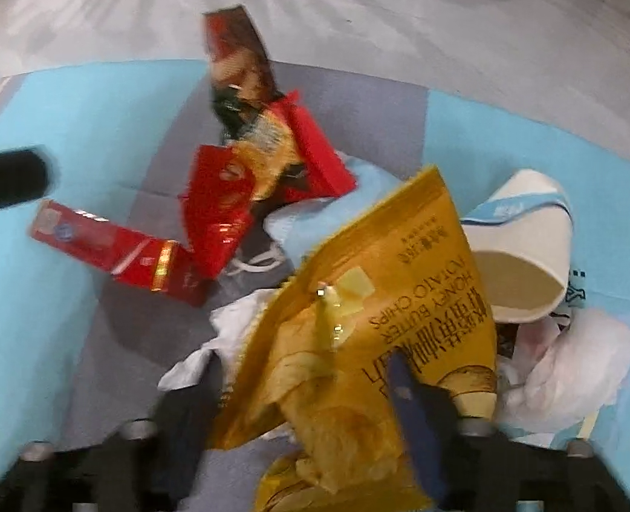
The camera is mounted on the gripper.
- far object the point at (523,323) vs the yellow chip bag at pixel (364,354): the point at (523,323)
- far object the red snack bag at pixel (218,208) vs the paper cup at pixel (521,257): the red snack bag
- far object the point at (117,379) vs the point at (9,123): the point at (9,123)
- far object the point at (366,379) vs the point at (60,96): the point at (60,96)
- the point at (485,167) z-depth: 22.6 centimeters
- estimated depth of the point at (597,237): 20.6 centimeters
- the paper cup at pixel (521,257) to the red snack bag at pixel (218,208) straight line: 13.6 centimeters
